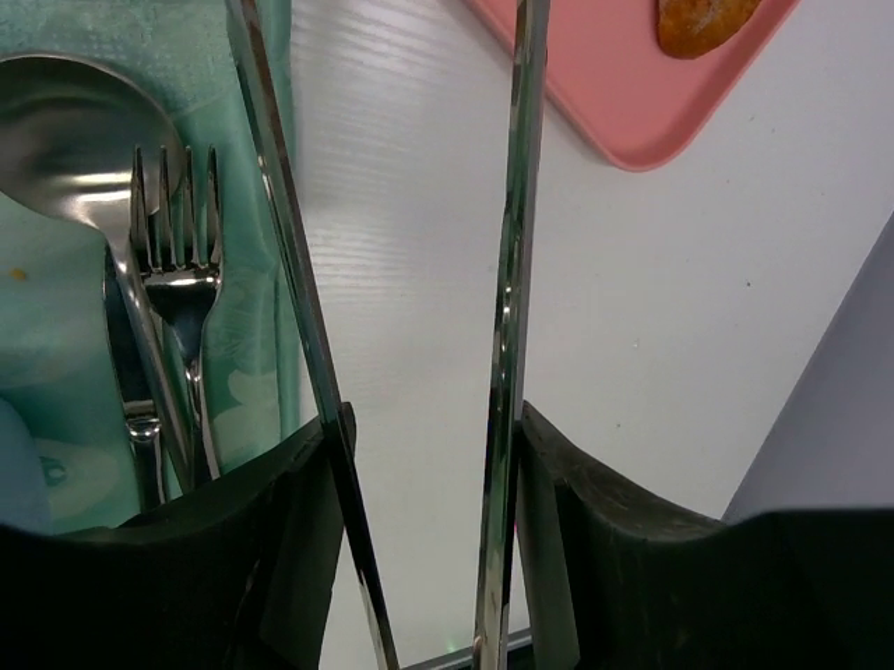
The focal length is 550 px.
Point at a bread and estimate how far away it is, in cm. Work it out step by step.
Location: (693, 27)
Opposite edges: (658, 29), (739, 29)
Span in pixels = 739 - 658 = 81 px
Actual span: about 3.1 cm
Distance = focal length * actual span / span in pixels = 550 * 3.1 / 81 = 21.0 cm
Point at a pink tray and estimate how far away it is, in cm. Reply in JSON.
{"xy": [637, 103], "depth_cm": 22.9}
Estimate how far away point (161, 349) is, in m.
0.18
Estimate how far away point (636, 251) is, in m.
0.27
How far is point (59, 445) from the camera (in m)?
0.19
